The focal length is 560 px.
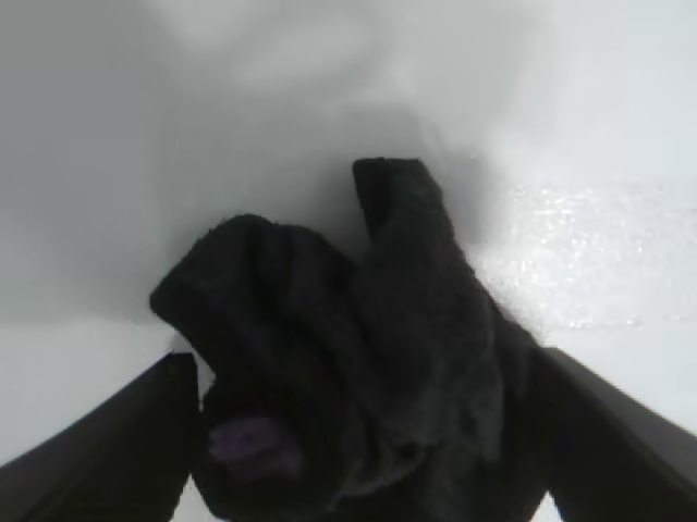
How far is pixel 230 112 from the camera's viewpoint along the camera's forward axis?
15.3 cm

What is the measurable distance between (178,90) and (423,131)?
0.067m

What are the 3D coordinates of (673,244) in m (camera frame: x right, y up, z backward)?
(0.097, 0.001, -0.171)

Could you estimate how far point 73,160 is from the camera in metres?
0.154

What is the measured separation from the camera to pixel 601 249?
17.0 cm

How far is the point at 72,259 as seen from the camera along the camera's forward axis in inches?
6.36

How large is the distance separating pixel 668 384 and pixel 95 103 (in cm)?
19.3

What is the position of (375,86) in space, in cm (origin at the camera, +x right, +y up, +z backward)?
(0.6, 4.4, -15.3)

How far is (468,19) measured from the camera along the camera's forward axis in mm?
151

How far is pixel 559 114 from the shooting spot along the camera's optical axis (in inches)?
6.25

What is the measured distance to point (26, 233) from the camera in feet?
0.524

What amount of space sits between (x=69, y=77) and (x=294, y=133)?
6.0cm

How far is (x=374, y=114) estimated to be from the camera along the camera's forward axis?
0.154 meters

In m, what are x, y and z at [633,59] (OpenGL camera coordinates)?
(0.078, 0.053, -0.157)

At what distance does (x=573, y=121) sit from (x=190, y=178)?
0.359 ft

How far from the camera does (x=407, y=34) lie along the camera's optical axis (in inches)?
5.89

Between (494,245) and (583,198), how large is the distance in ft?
0.095
